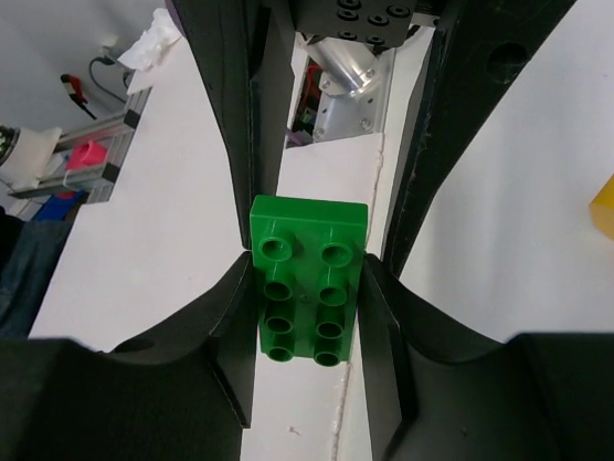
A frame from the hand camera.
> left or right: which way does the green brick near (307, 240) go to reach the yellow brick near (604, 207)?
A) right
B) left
A
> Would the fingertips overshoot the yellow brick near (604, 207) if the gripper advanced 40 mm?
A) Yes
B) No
B
